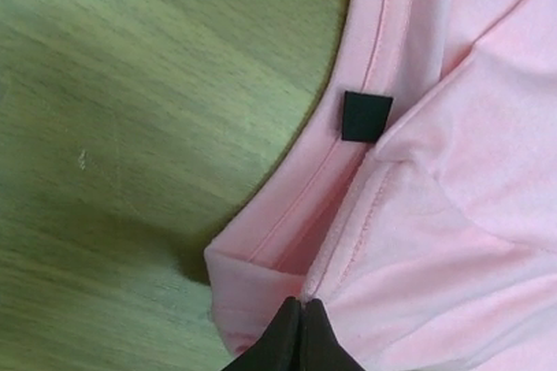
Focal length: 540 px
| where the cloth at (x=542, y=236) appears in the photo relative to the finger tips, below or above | above |
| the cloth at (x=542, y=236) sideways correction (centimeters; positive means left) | -9.9 |
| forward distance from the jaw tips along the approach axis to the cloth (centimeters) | 6.5 |
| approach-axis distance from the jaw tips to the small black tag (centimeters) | 6.2 |
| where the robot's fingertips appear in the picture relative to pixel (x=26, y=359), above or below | above |
